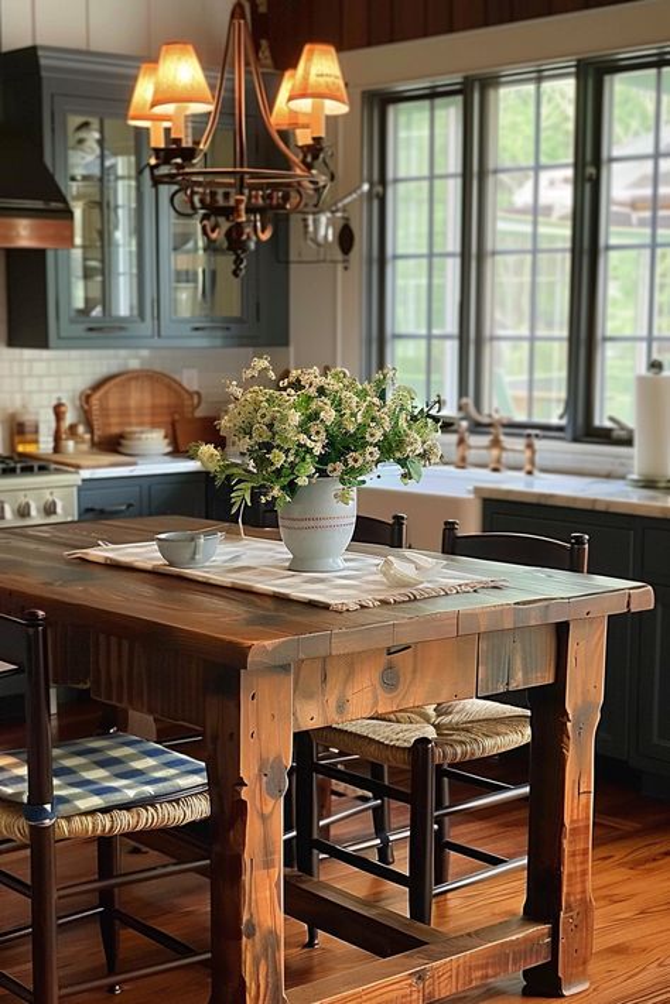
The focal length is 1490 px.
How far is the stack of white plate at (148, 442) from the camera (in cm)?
643.4
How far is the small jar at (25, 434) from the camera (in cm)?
626.6
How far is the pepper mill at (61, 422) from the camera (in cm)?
632.8
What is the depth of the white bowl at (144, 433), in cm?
645.7
